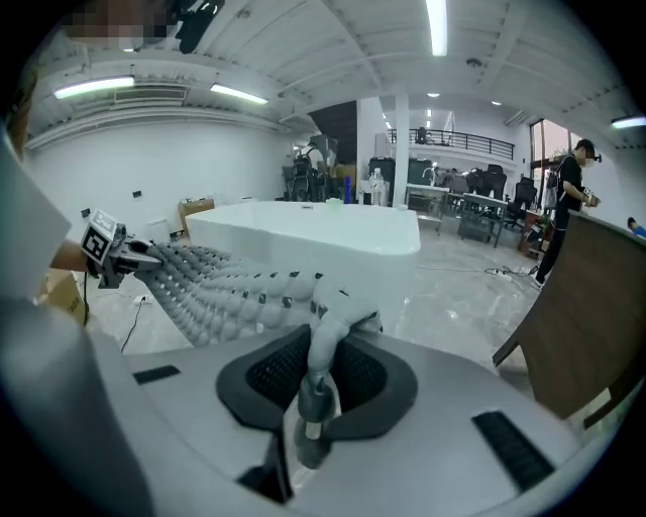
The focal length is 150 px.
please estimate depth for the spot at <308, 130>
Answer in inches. 157.2 inches
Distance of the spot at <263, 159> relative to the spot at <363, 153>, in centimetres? 271.3 centimetres
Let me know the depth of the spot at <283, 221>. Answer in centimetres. 121.0 centimetres
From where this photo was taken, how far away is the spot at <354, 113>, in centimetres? 266.1 centimetres
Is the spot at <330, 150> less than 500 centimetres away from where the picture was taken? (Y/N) Y
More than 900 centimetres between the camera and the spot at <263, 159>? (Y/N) N
